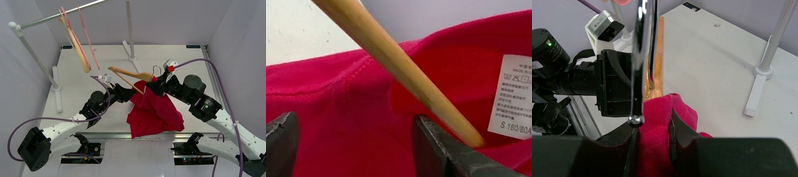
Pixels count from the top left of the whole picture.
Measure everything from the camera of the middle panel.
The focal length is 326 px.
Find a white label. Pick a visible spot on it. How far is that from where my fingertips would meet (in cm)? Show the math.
Where the fingertips would meet: at (353, 119), depth: about 14.9 cm
White label: at (521, 95), depth: about 15.6 cm
Ahead = object depth - fingertip depth = 15.6 - 14.9 = 0.7 cm
Right of the fingertips: about 8.1 cm
Down from the fingertips: about -1.1 cm
Straight-line distance = sqrt(ahead^2 + right^2 + down^2) = sqrt(0.7^2 + 8.1^2 + (-1.1)^2) = 8.2 cm
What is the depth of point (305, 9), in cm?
56.0
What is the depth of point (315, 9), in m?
0.585
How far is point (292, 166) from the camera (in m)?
0.139
